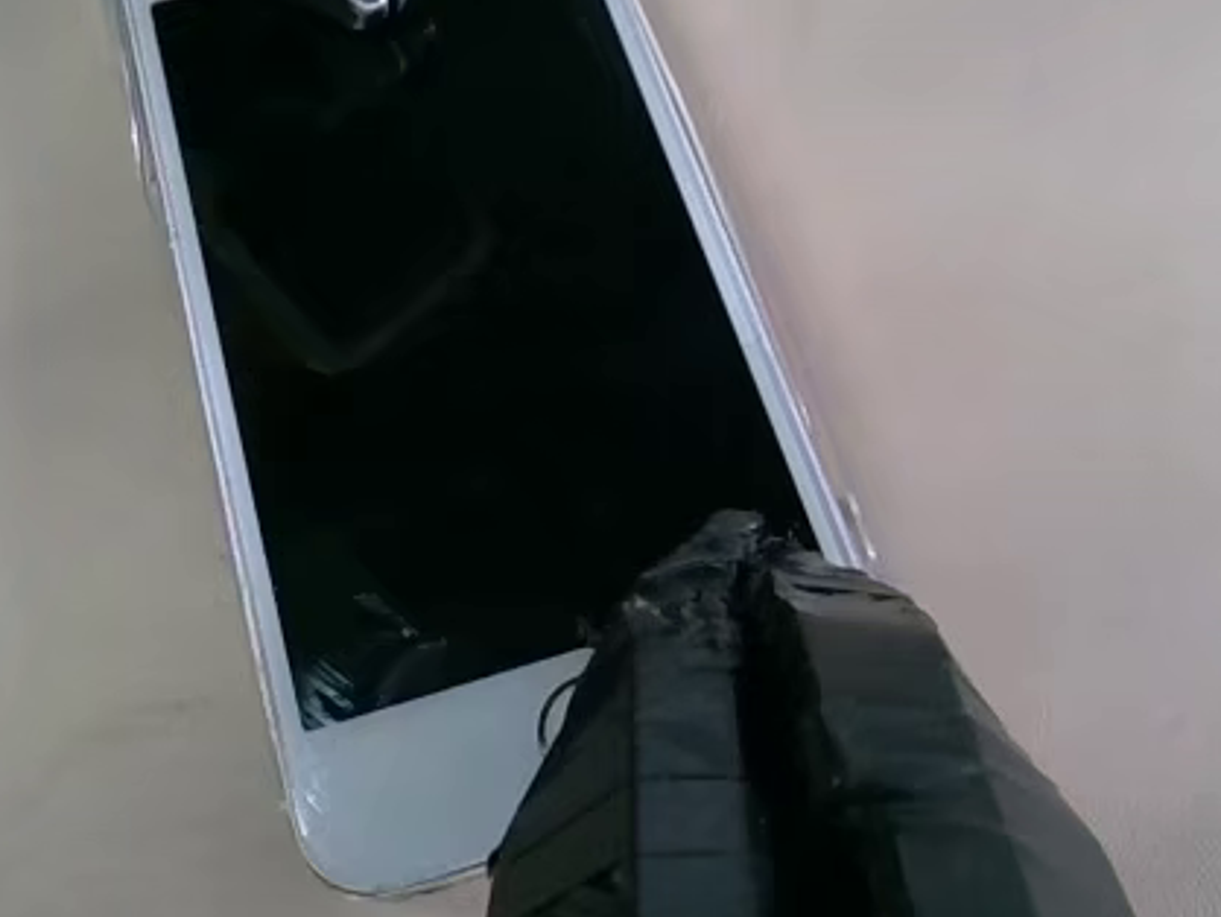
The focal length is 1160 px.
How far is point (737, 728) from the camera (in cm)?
6.8
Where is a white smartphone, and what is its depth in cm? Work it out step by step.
Position in the image: (489, 360)
Opposite edges: (207, 406), (750, 279)
Size in pixels = √((750 - 207)² + (406 - 279)²) = 558 px
True size ≈ 5.5 cm
Distance = focal length · true size / size in pixels = 1160 · 5.5 / 558 = 11.4 cm
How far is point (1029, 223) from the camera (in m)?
0.122
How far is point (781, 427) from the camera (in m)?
0.110
